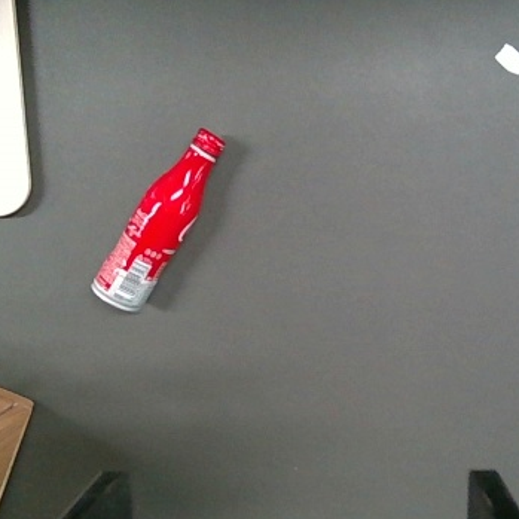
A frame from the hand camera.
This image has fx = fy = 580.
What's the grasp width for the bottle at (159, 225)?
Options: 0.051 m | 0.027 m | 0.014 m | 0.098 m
0.051 m
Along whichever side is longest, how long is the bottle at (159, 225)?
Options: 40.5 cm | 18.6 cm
18.6 cm
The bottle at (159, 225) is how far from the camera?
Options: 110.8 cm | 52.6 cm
52.6 cm
